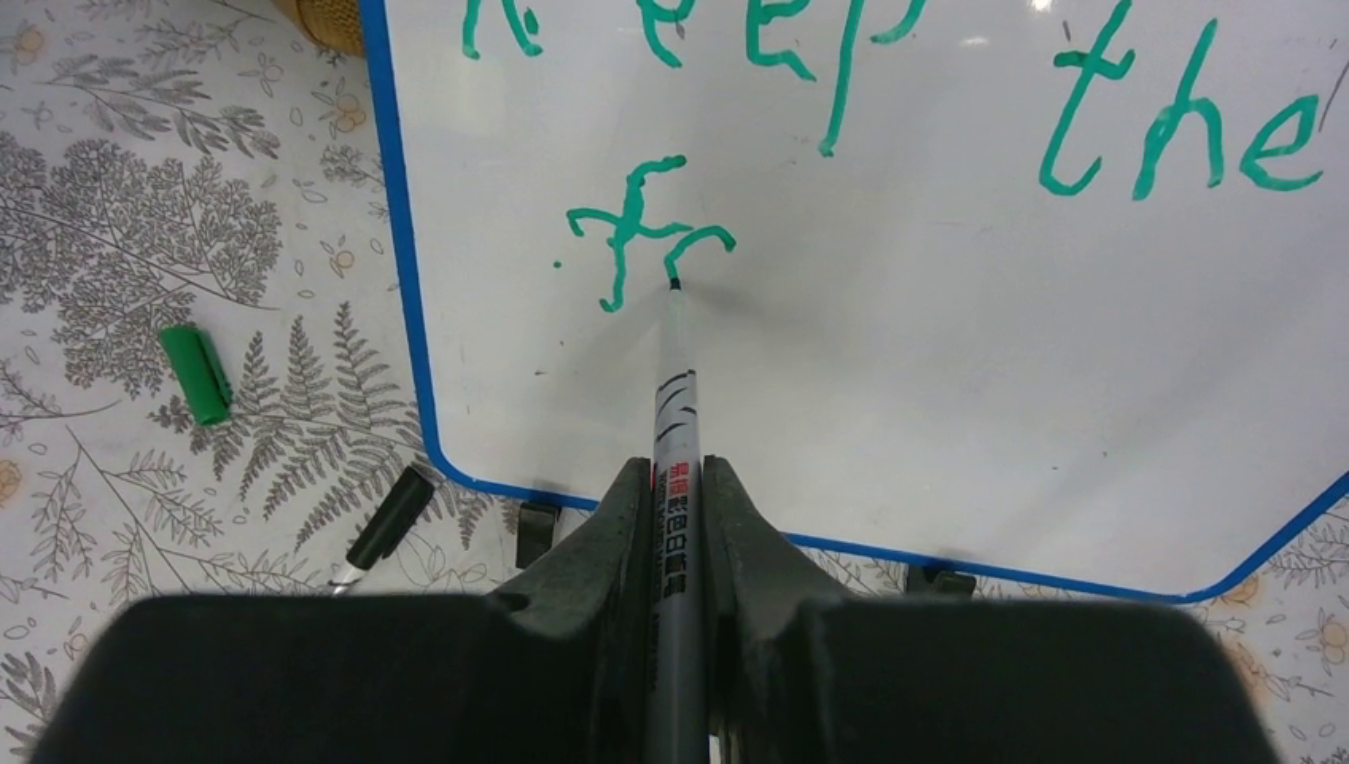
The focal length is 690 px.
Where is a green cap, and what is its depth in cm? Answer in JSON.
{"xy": [190, 349], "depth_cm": 27.1}
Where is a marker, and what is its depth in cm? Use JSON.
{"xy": [676, 704], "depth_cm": 9.3}
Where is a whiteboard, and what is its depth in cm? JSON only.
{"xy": [1023, 338], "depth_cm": 19.4}
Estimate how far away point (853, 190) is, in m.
0.17
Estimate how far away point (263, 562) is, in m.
0.27
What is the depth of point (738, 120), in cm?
16.1
